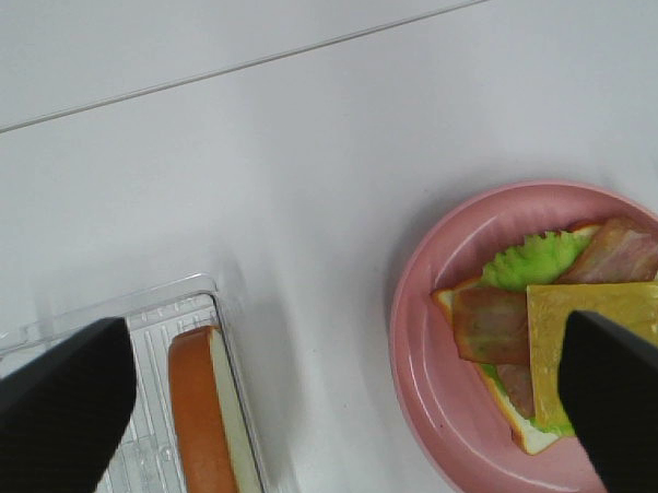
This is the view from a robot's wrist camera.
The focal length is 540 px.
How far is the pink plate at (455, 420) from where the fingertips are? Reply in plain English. The gap is 254 millimetres.
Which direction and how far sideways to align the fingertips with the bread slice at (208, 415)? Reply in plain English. Roughly 55 millimetres left for the bread slice at (208, 415).
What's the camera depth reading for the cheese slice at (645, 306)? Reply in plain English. 324 millimetres, roughly.
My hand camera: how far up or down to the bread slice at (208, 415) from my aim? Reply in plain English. Looks like 83 millimetres down.
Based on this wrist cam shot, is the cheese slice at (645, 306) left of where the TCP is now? no
